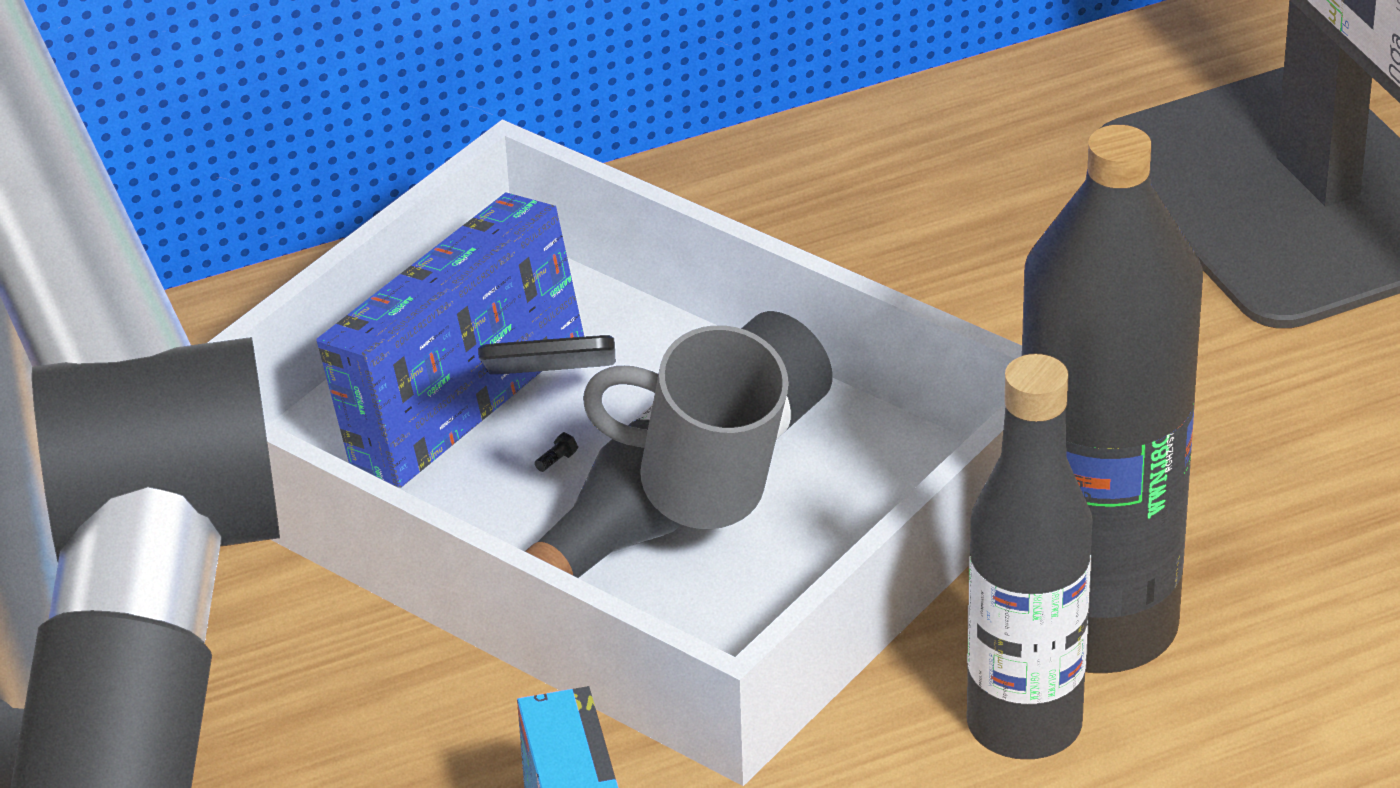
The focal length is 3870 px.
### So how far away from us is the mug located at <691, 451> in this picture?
Approximately 6.6 ft.

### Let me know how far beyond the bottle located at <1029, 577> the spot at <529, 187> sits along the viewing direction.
1.3 ft.

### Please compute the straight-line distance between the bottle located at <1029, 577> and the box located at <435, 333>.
It's about 1.3 ft.

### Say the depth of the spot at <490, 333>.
Roughly 7.1 ft from the viewpoint.

